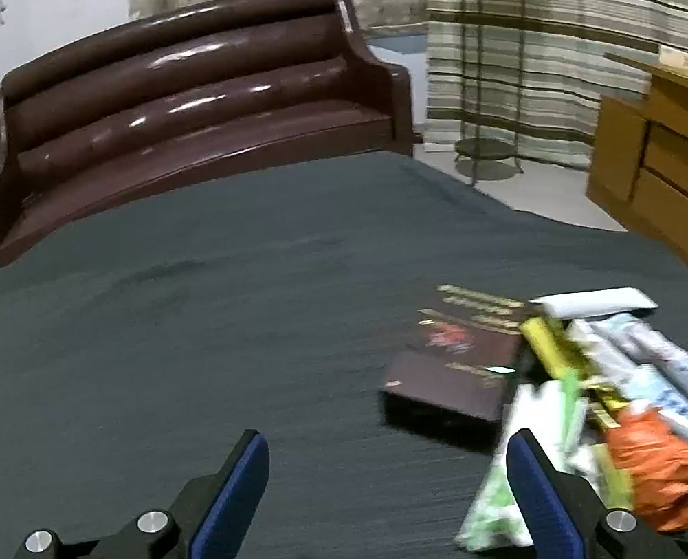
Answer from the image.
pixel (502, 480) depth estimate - 139 mm
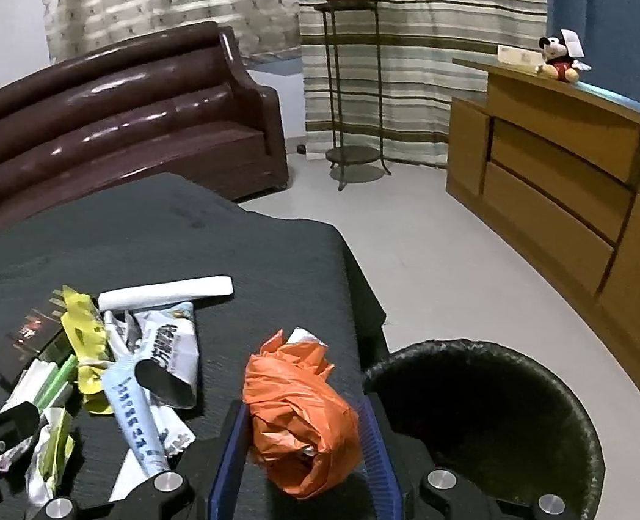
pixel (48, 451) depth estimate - 133 mm
